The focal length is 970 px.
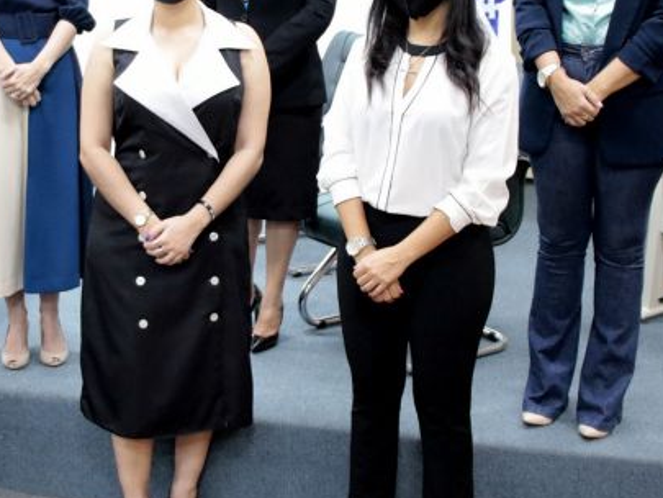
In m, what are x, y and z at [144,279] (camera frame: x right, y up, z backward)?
(-0.41, -0.07, -2.14)

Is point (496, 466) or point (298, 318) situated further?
point (298, 318)

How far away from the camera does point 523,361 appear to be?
3036mm

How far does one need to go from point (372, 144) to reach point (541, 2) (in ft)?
2.20

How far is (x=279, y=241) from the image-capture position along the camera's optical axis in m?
2.89

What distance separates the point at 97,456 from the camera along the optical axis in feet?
8.74

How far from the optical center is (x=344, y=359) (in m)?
2.96

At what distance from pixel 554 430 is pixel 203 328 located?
955mm

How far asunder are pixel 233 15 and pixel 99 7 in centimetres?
187

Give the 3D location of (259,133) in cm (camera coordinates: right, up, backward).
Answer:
(-16, 26, -218)

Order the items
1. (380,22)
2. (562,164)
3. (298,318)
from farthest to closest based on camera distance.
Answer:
(298,318)
(562,164)
(380,22)

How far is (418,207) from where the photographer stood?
2.00 metres

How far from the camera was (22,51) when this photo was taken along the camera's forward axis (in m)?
2.56

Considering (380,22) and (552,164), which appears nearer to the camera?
(380,22)

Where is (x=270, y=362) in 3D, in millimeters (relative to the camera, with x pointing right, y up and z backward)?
(-182, -337, -2915)

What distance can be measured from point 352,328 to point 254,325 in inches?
41.6

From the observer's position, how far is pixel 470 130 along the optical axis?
1981 millimetres

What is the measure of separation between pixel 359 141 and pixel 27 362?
1350 millimetres

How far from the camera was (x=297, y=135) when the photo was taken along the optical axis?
2786mm

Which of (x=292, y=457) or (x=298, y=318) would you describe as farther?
(x=298, y=318)

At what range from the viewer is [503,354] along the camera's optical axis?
122 inches

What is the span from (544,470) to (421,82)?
106 centimetres

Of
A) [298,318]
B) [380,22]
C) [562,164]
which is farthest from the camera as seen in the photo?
[298,318]
